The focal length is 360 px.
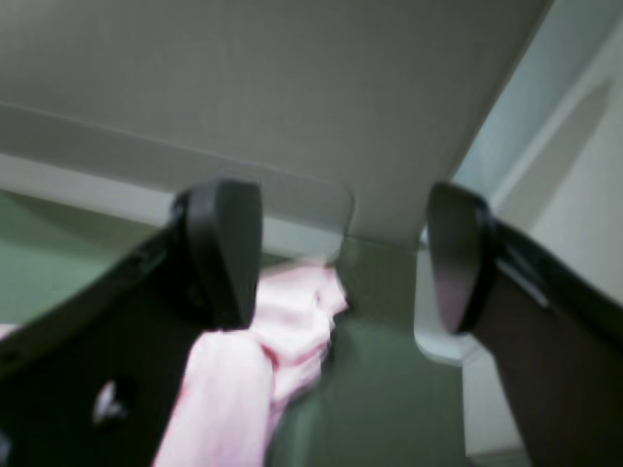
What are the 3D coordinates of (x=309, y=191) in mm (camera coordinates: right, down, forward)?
(0, -57, 476)

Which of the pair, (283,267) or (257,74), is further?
(283,267)

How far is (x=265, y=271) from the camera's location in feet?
1.571

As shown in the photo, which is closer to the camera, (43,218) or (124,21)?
(124,21)

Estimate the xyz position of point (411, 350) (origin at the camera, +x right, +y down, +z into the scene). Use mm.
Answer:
(122, 141, 419)

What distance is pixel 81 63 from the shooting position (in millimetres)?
408

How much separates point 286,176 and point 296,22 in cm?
18.9

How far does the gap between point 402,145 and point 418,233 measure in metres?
0.146

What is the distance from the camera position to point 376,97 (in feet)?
1.168

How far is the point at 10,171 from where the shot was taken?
53.8cm

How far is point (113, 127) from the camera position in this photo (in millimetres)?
470

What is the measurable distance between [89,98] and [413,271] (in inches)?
18.05

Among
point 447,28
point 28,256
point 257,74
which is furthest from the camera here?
point 28,256

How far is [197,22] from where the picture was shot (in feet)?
1.111

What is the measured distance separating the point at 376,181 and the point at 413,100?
0.115 metres

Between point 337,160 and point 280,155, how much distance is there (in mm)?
71

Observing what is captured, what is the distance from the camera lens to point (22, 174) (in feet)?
1.768

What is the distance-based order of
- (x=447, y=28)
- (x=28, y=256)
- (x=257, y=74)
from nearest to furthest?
1. (x=447, y=28)
2. (x=257, y=74)
3. (x=28, y=256)

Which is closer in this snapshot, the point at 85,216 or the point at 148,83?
the point at 148,83

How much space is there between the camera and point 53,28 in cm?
38.2

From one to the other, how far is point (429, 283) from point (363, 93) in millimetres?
267

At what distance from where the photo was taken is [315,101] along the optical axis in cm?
37.5

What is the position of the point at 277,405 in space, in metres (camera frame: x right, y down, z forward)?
(-0.033, 0.175, 0.366)
